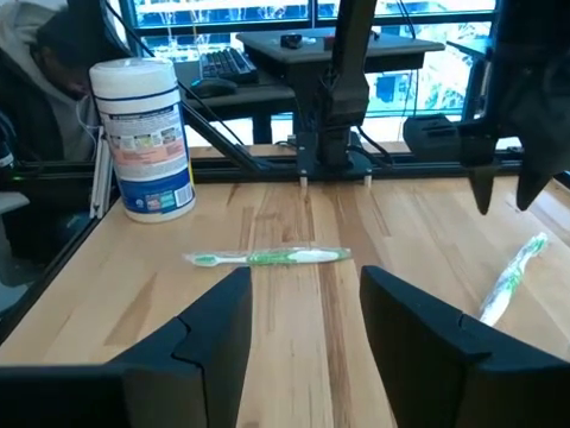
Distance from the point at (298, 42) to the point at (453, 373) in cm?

Roughly 107.5cm.

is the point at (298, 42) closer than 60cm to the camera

no

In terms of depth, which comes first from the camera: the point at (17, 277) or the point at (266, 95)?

The point at (266, 95) is nearer.

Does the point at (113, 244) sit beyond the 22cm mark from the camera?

yes

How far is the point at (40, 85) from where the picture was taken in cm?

Around 93.9cm.

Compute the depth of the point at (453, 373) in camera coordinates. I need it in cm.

About 6.2cm.

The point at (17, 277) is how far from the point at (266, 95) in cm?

Looks like 96.5cm.

